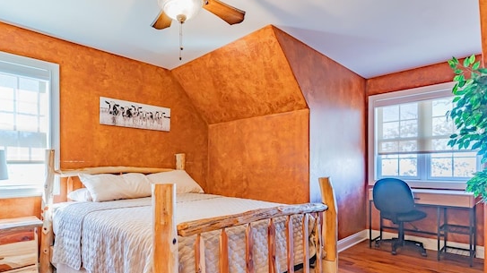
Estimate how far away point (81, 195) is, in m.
2.836
